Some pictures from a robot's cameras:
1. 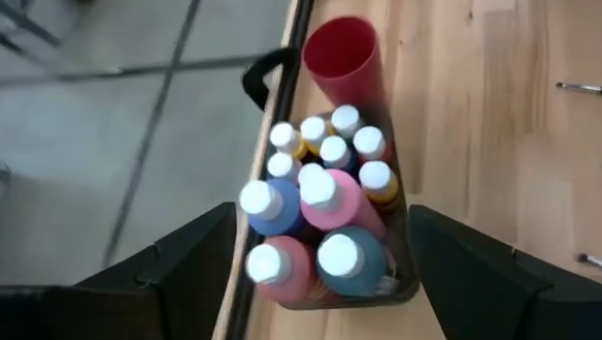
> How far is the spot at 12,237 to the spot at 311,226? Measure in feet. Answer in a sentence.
The real-world distance between the spot at 12,237 and the spot at 311,226 is approximately 8.4 feet.
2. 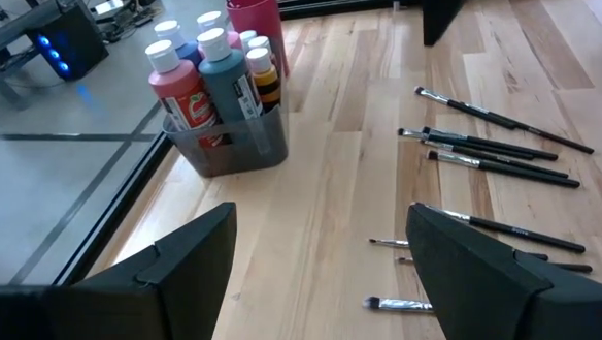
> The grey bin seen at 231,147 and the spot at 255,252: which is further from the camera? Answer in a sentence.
Between the grey bin seen at 231,147 and the spot at 255,252, the object deeper in the scene is the grey bin seen at 231,147.
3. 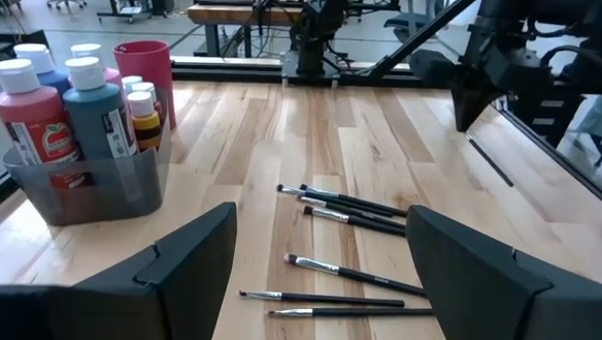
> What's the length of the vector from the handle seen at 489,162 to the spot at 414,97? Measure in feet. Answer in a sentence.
A straight line from the handle seen at 489,162 to the spot at 414,97 would be 0.8 feet long.
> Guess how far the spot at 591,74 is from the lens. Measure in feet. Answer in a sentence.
From where the picture was taken, the spot at 591,74 is about 2.4 feet away.
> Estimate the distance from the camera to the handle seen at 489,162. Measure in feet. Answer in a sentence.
Looking through the camera, the handle seen at 489,162 is about 1.6 feet away.
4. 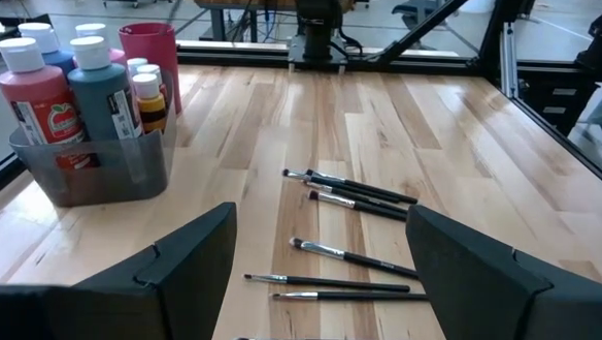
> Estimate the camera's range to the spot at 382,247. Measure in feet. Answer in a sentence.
The depth of the spot at 382,247 is 1.1 feet.
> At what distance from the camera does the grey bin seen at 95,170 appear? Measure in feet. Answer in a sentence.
The camera sees the grey bin seen at 95,170 at a depth of 1.1 feet.
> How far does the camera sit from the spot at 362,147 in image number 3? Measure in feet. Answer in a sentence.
The camera sees the spot at 362,147 in image number 3 at a depth of 1.7 feet.
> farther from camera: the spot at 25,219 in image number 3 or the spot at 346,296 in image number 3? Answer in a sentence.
Comparing the spot at 346,296 in image number 3 and the spot at 25,219 in image number 3, the more distant object is the spot at 25,219 in image number 3.
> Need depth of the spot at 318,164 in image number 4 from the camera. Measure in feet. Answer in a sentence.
Looking through the camera, the spot at 318,164 in image number 4 is about 1.4 feet away.
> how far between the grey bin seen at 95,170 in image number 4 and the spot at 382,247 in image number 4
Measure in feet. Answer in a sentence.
Going straight from the grey bin seen at 95,170 in image number 4 to the spot at 382,247 in image number 4 covers 1.0 feet.
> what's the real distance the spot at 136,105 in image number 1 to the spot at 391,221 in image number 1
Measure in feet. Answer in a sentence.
In the real scene, the spot at 136,105 in image number 1 and the spot at 391,221 in image number 1 are separated by 6.7 feet, point to point.
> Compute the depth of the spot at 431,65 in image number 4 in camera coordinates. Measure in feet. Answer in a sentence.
The spot at 431,65 in image number 4 lies at roughly 2.4 feet from the camera.
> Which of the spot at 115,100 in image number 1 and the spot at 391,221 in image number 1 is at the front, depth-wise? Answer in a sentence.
Measured from the camera, the closer of the spot at 115,100 in image number 1 and the spot at 391,221 in image number 1 is the spot at 391,221 in image number 1.
